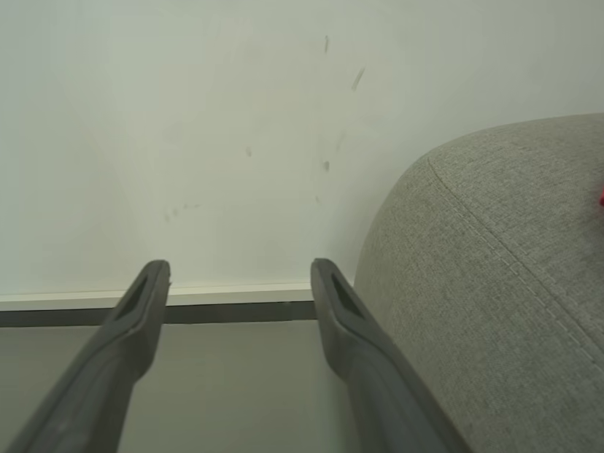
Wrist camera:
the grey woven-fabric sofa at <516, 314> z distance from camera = 5.9 in
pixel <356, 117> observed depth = 15.6 in
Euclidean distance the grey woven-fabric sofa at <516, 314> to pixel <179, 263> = 16.3 in
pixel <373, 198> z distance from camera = 17.4 in
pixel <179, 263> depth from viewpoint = 18.7 in
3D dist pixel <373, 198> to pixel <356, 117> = 3.9 in
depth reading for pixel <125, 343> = 2.9 in
